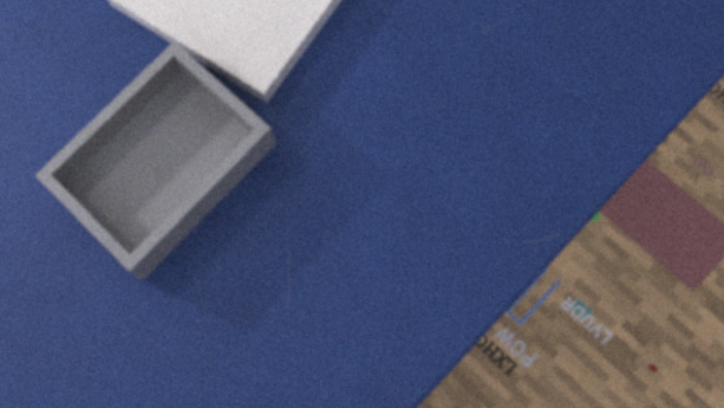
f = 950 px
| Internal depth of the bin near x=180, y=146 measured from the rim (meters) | 0.019 metres |
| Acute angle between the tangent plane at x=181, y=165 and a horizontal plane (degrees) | 0 deg |
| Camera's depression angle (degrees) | 76 deg |
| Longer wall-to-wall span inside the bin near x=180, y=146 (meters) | 0.080 metres |
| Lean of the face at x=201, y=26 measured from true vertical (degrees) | 90 deg |
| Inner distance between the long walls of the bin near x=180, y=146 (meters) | 0.055 metres |
